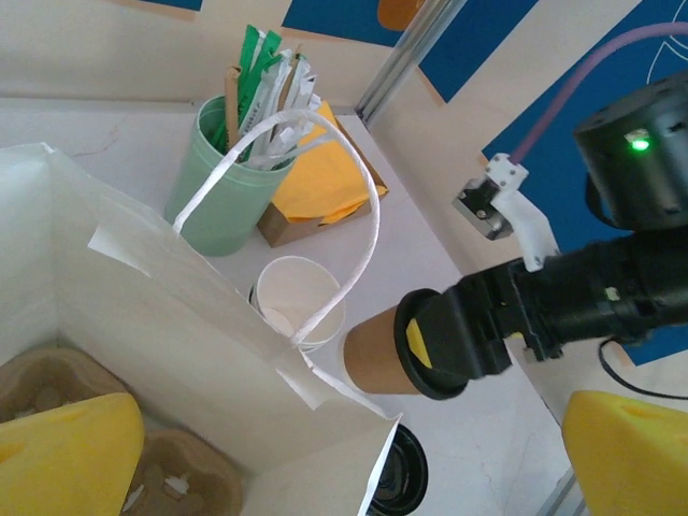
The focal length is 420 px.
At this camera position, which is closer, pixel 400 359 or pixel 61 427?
pixel 61 427

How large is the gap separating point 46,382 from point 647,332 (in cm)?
43.3

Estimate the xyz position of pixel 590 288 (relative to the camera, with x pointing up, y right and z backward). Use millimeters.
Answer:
(-18, 140, -239)

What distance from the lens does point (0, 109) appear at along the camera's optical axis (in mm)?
465

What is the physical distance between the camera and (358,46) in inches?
28.69

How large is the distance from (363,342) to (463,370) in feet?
0.362

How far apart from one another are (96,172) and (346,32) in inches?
17.50

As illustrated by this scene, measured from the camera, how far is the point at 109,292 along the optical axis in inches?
10.35

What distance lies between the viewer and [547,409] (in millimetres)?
668

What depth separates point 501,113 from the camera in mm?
700

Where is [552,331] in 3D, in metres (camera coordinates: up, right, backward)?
(-0.046, 0.128, -0.259)

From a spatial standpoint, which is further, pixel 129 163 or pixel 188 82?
pixel 188 82

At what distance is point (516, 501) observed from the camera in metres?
0.545

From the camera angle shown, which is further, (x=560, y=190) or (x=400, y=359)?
(x=560, y=190)

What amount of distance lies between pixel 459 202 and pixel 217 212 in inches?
10.14

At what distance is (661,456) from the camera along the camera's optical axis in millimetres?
66

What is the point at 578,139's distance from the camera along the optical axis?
216 millimetres

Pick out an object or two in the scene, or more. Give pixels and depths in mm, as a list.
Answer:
- brown pulp carrier (65, 382): 345 mm
- paper bag (161, 312): 255 mm
